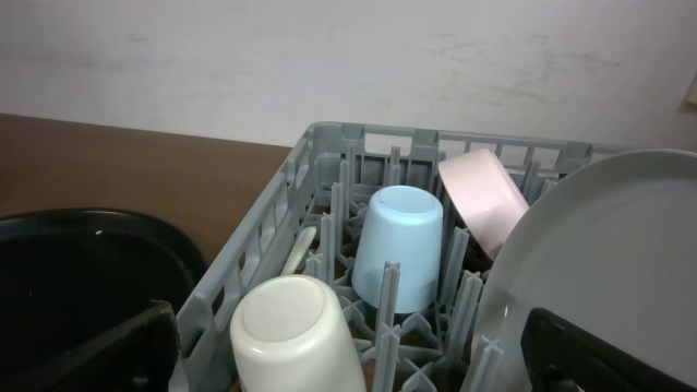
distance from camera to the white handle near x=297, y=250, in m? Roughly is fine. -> About 0.35 m from the camera.
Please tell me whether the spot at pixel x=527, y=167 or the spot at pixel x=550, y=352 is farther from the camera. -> The spot at pixel x=527, y=167, I'd say.
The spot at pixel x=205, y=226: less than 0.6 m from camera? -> yes
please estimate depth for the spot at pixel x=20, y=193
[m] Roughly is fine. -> It's roughly 0.48 m from the lens.
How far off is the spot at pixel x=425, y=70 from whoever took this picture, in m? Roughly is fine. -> Its depth is about 0.55 m.
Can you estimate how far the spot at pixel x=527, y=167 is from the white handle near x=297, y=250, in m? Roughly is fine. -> ~0.31 m
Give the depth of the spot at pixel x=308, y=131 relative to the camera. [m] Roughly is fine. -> It's about 0.43 m away.
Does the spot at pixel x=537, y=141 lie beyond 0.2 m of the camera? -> yes
